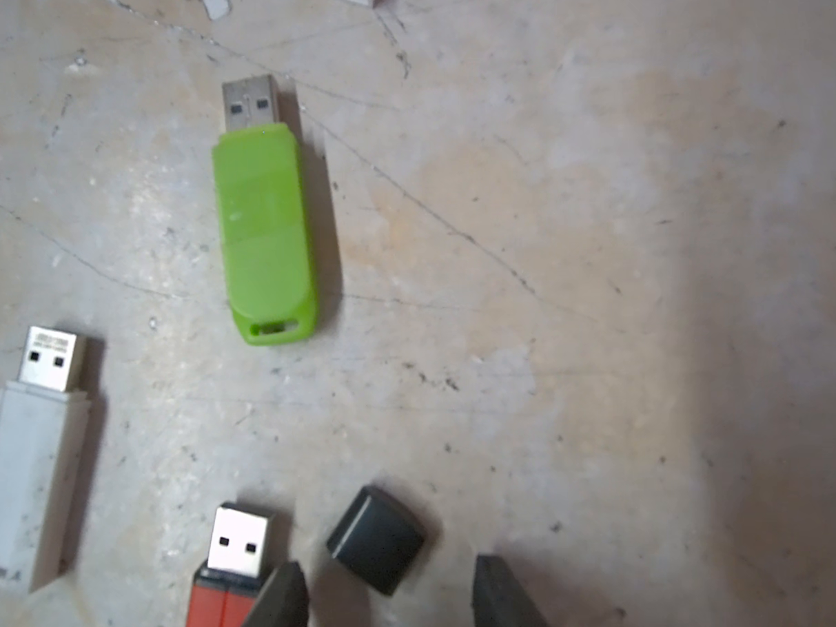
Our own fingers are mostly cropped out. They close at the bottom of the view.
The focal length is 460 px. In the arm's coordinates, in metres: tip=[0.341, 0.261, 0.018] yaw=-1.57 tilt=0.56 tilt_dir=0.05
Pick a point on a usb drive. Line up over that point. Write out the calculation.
Usb drive: at (216, 616)
Going straight down, the gripper lands at: (388, 593)
Gap right in the image ≈ -0.036 m
Gap up in the image ≈ -0.005 m
Image right, in the arm's axes = (cos(yaw), sin(yaw)) = (cos(-1.57), sin(-1.57)) = (0.001, -1.000)
Image up, in the arm's axes = (-sin(yaw), cos(yaw)) = (1.000, 0.001)
Move = gap right × image right + gap up × image up = -0.036 × (0.001, -1.000) + (-0.005) × (1.000, 0.001) = (-0.005, 0.036) m
New position = tip + move = (0.341, 0.261) + (-0.005, 0.036) = (0.336, 0.297) m
Distance to move = √((-0.005)² + 0.036²) = 0.036 m
Lined up already (within 0.02 m)? 0.036 ≥ 0.02, so no
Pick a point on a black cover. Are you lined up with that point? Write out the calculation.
Black cover: at (377, 549)
Going straight down, the gripper lands at: (388, 593)
Gap right in the image ≈ -0.003 m
Gap up in the image ≈ 0.009 m
Image right, in the arm's axes = (cos(yaw), sin(yaw)) = (cos(-1.57), sin(-1.57)) = (0.001, -1.000)
Image up, in the arm's axes = (-sin(yaw), cos(yaw)) = (1.000, 0.001)
Move = gap right × image right + gap up × image up = -0.003 × (0.001, -1.000) + 0.009 × (1.000, 0.001) = (0.009, 0.003) m
New position = tip + move = (0.341, 0.261) + (0.009, 0.003) = (0.350, 0.264) m
Distance to move = √(0.009² + 0.003²) = 0.009 m
Lined up (within 0.02 m)? 0.009 < 0.02, so yes
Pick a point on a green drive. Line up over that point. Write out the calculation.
Green drive: at (266, 230)
Going straight down, the gripper lands at: (388, 593)
Gap right in the image ≈ -0.027 m
Gap up in the image ≈ 0.072 m
Image right, in the arm's axes = (cos(yaw), sin(yaw)) = (cos(-1.57), sin(-1.57)) = (0.001, -1.000)
Image up, in the arm's axes = (-sin(yaw), cos(yaw)) = (1.000, 0.001)
Move = gap right × image right + gap up × image up = -0.027 × (0.001, -1.000) + 0.072 × (1.000, 0.001) = (0.072, 0.027) m
New position = tip + move = (0.341, 0.261) + (0.072, 0.027) = (0.413, 0.288) m
Distance to move = √(0.072² + 0.027²) = 0.077 m
Lined up already (within 0.02 m)? 0.077 ≥ 0.02, so no
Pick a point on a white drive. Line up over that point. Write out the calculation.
White drive: at (29, 479)
Going straight down, the gripper lands at: (388, 593)
Gap right in the image ≈ -0.080 m
Gap up in the image ≈ 0.021 m
Image right, in the arm's axes = (cos(yaw), sin(yaw)) = (cos(-1.57), sin(-1.57)) = (0.001, -1.000)
Image up, in the arm's axes = (-sin(yaw), cos(yaw)) = (1.000, 0.001)
Move = gap right × image right + gap up × image up = -0.080 × (0.001, -1.000) + 0.021 × (1.000, 0.001) = (0.021, 0.080) m
New position = tip + move = (0.341, 0.261) + (0.021, 0.080) = (0.362, 0.341) m
Distance to move = √(0.021² + 0.080²) = 0.083 m
Lined up already (within 0.02 m)? 0.083 ≥ 0.02, so no
